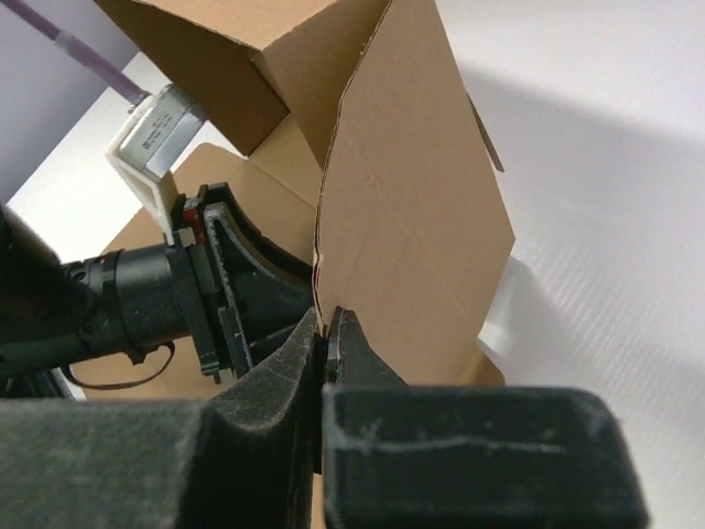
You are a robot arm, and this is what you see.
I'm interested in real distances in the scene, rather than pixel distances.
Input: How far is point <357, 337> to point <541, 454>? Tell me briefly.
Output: Approximately 8.5 cm.
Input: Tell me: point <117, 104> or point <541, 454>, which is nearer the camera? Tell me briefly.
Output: It's point <541, 454>.
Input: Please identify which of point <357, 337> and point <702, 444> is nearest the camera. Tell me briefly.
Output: Point <357, 337>, it seems.
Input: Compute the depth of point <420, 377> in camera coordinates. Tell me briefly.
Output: It's 19.8 cm away.
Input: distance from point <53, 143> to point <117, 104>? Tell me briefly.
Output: Approximately 13.2 cm.
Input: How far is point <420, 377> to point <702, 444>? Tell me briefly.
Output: My estimate is 14.5 cm.
